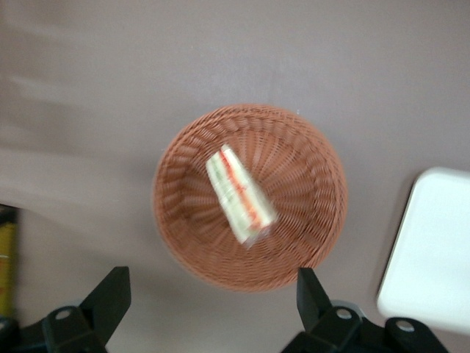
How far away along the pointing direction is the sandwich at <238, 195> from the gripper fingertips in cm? Around 22.3 centimeters to go.
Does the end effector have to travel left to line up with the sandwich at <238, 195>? no
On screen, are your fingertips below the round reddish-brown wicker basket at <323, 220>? Yes.
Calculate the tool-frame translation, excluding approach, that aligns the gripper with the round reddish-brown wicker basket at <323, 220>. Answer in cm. Move 15.0 centimeters to the right and 5.7 centimeters down.
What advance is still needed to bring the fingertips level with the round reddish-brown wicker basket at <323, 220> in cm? Approximately 27.7 centimeters.
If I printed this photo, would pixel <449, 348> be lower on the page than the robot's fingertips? Yes.
